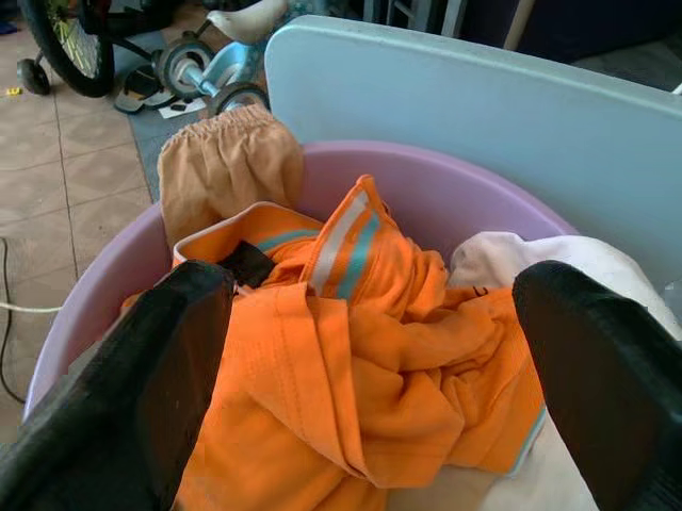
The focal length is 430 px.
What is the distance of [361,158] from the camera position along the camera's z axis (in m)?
0.313

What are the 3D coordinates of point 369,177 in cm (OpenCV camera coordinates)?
(1.8, -4.5, 27.4)

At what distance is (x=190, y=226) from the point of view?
0.272 metres

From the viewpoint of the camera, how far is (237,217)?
0.273 metres

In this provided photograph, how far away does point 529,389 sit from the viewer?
0.230m

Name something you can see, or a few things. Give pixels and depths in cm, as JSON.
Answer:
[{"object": "orange garment", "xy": [352, 373], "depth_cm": 18.2}]

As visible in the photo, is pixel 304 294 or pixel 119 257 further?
pixel 119 257

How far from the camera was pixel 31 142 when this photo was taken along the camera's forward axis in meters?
1.159

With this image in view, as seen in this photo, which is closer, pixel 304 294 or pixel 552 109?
pixel 304 294

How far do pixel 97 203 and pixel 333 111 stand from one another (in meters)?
0.906

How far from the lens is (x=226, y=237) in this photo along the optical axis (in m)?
0.267

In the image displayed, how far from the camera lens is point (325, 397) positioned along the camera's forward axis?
0.552 ft

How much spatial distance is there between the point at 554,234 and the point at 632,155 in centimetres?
7.9

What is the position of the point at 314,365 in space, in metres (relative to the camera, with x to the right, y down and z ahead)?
(-0.010, 0.047, 0.173)

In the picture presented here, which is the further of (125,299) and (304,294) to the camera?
(125,299)

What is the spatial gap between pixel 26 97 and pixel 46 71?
11.9cm

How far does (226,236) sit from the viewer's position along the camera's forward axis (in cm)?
26.7

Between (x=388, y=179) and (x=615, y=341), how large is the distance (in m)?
0.261
